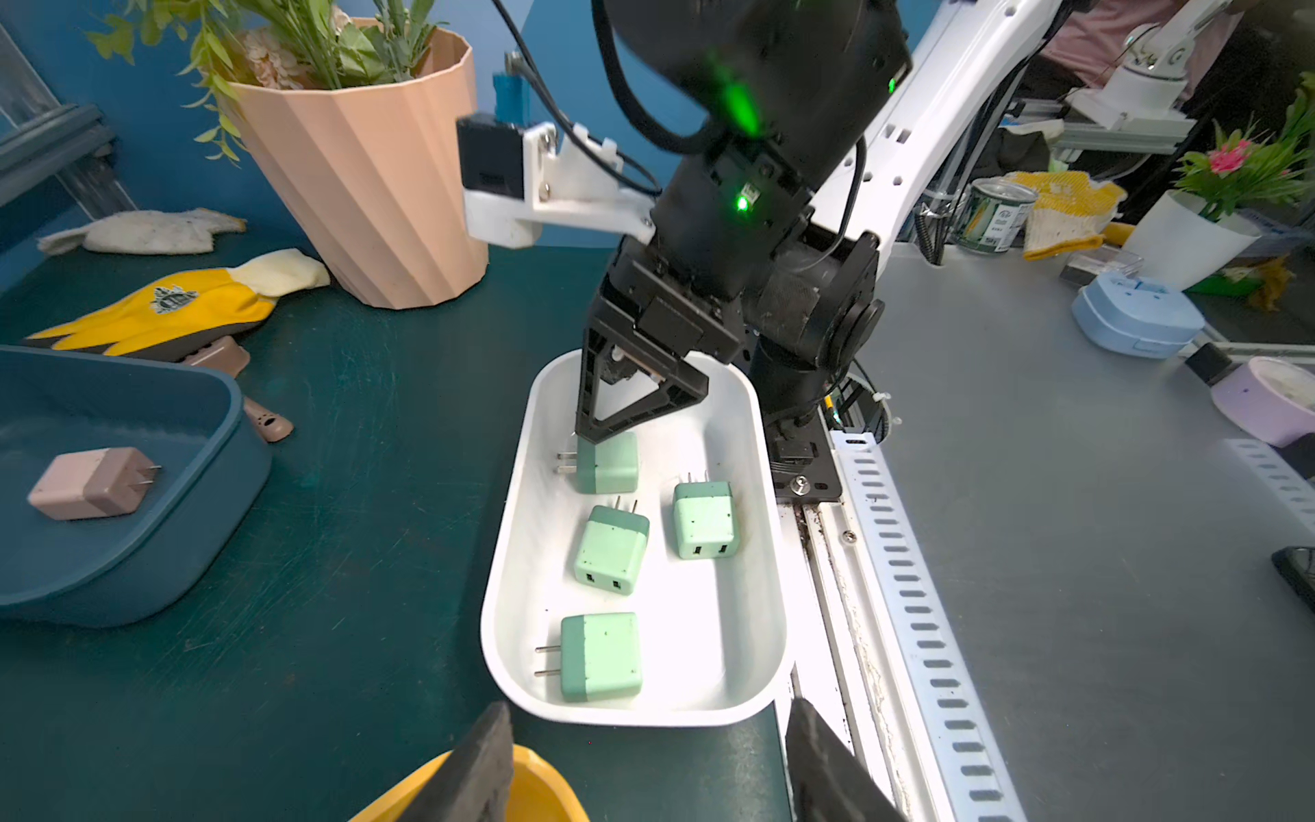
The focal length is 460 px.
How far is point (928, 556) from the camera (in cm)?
33.0
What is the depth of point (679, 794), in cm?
24.0
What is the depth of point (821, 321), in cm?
29.5
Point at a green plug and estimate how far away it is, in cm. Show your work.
Position in the image: (700, 501)
Opposite edges: (674, 522), (735, 517)
Apparent span = sqrt((735 - 674)^2 + (522 - 517)^2) = 61 px
Real span: about 4.0 cm
Distance = focal length * real span / apparent span = 460 * 4.0 / 61 = 30.2 cm
